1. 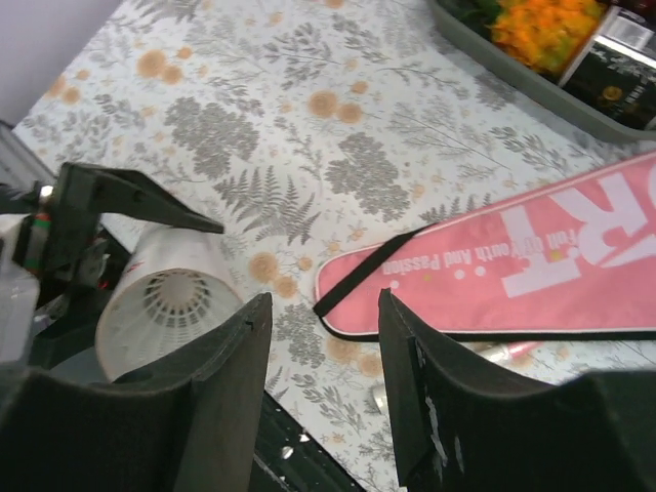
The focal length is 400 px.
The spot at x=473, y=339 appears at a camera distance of 46.4 cm.
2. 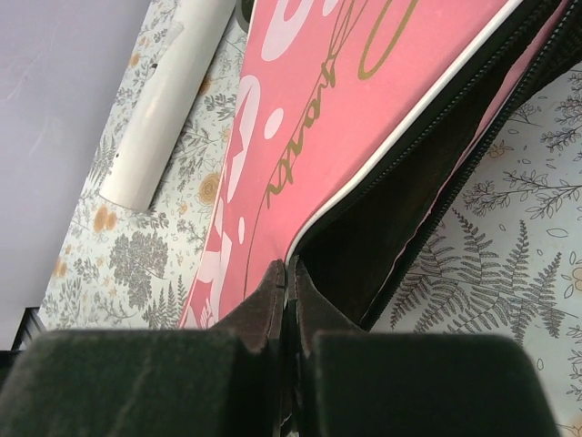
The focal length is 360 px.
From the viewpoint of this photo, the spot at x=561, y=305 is 20.6 cm away.
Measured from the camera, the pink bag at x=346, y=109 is 13.7 cm away.
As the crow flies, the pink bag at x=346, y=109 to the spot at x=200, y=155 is 35.4 cm.
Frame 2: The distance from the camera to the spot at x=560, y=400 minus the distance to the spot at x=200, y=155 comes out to -26.2 cm.
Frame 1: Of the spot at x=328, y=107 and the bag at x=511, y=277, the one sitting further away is the spot at x=328, y=107.
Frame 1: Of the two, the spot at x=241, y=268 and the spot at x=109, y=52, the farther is the spot at x=109, y=52.
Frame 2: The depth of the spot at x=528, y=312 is 21.5 cm.
